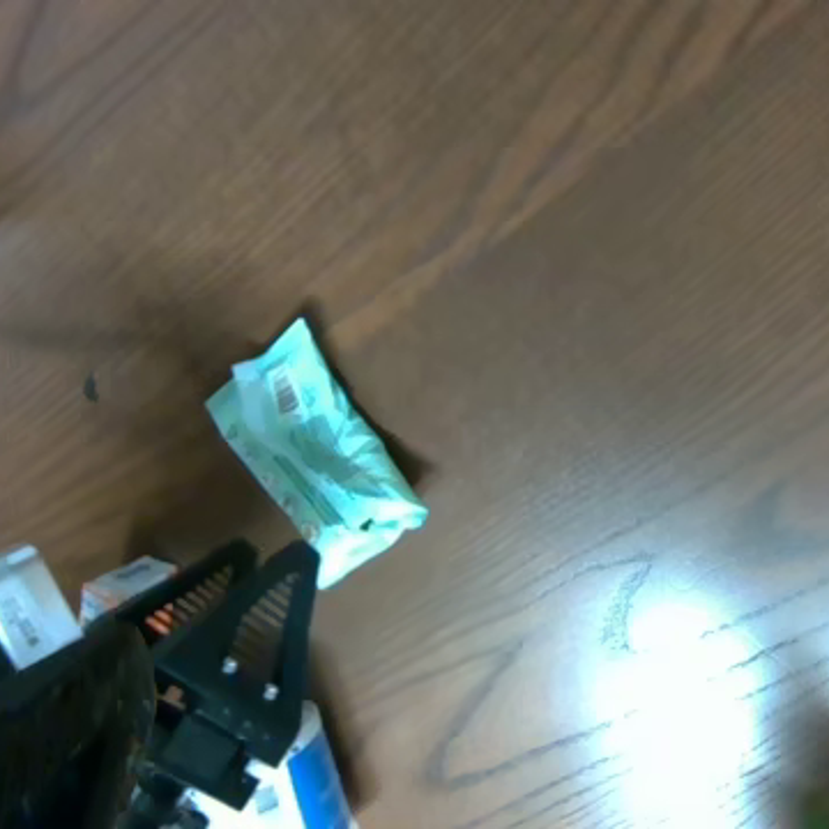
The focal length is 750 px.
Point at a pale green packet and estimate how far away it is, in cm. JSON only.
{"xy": [295, 429], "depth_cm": 39.8}
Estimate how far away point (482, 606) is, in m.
0.41
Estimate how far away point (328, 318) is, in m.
0.41
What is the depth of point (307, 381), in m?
0.40
